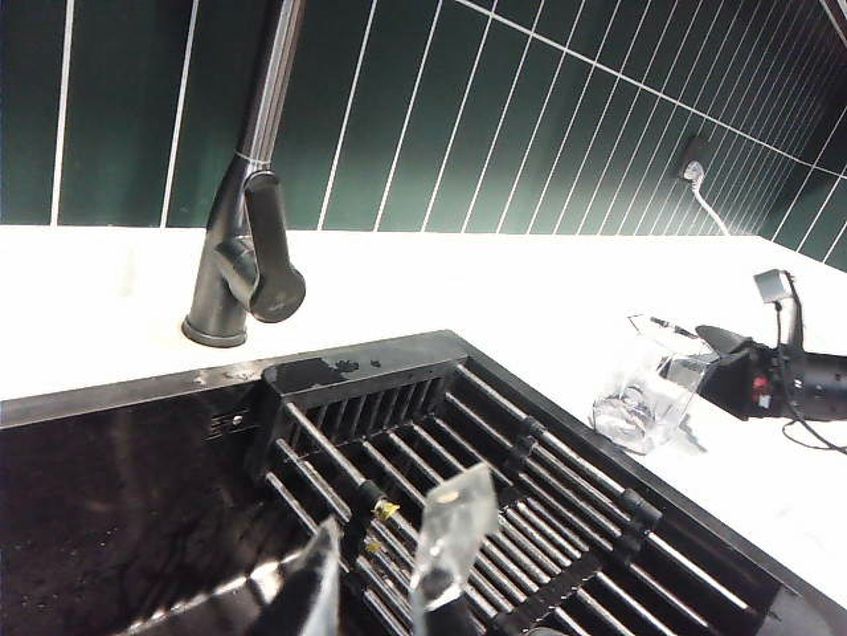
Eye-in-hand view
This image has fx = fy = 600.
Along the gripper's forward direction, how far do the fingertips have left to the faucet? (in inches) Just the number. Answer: 11.7
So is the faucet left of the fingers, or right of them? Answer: left
